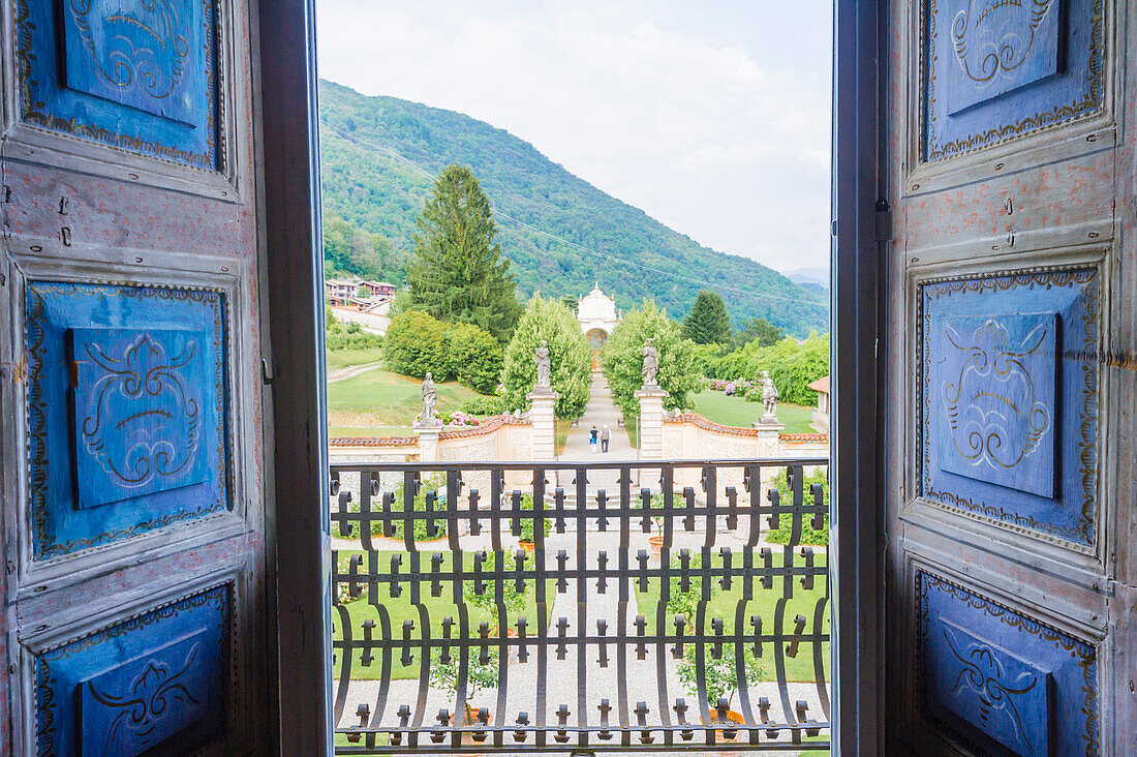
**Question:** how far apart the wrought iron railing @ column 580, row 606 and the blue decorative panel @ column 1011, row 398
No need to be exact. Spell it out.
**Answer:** one hundred eighteen centimetres

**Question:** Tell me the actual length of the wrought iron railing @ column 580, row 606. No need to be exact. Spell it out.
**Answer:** one hundred thirty-five centimetres

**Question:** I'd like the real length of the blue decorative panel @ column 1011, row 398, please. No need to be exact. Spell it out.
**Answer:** fifty-four centimetres

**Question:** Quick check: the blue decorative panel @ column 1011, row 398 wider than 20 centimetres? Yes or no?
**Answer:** yes

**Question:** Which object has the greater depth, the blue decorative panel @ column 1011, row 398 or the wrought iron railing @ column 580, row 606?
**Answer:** the wrought iron railing

